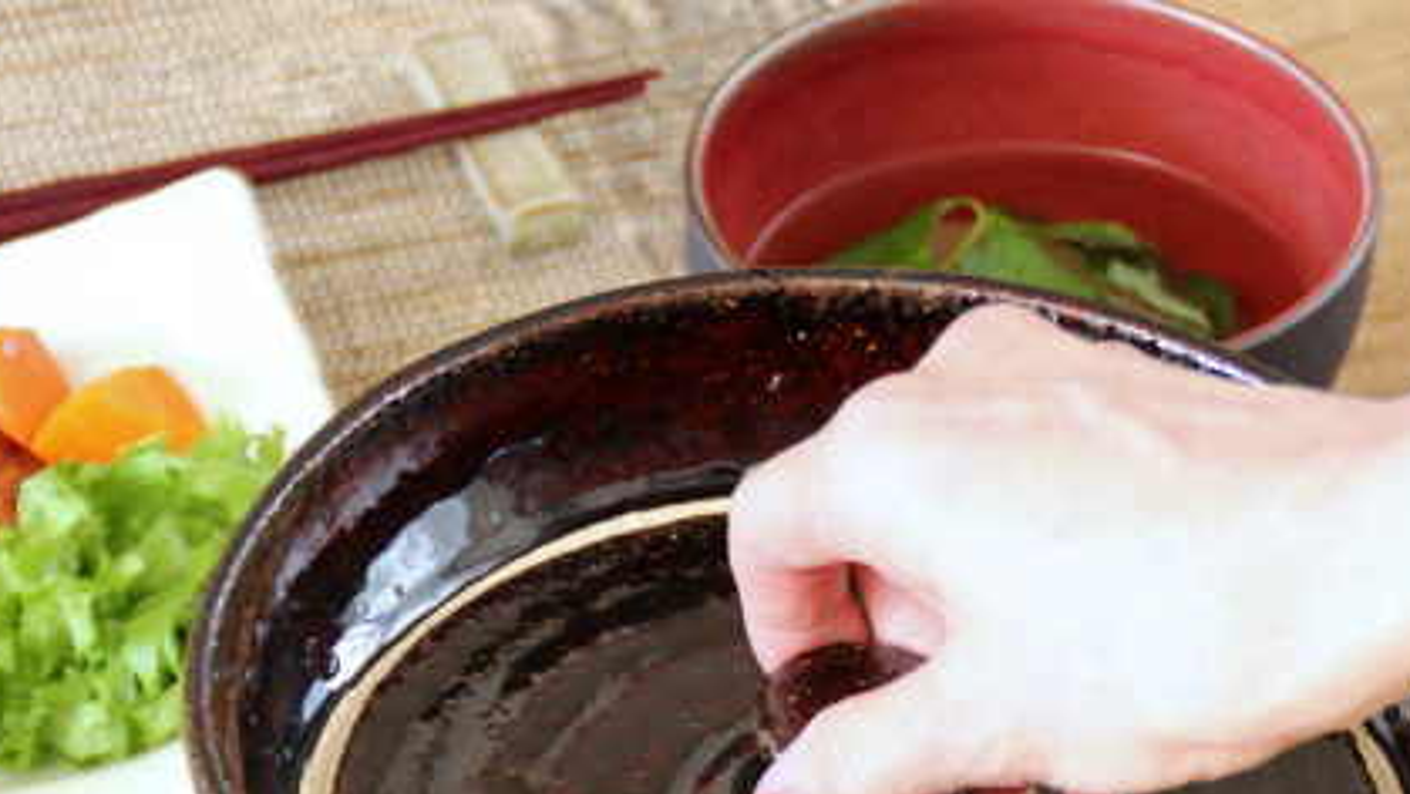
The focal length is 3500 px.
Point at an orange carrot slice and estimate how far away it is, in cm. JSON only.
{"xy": [119, 415], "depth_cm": 71.5}
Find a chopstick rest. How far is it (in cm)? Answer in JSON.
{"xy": [506, 153], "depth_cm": 79.0}
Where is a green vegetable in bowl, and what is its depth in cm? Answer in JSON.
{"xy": [72, 603], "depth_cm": 66.7}
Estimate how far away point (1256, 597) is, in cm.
44.6
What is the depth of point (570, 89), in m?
0.816
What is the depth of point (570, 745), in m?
0.523
